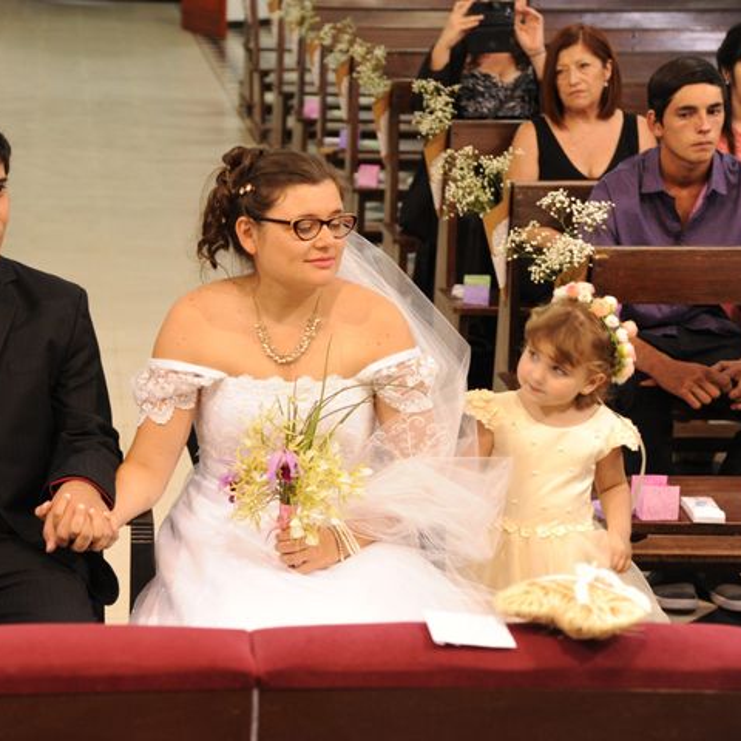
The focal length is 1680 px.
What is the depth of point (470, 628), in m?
2.45
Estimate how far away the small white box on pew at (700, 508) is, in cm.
429.3
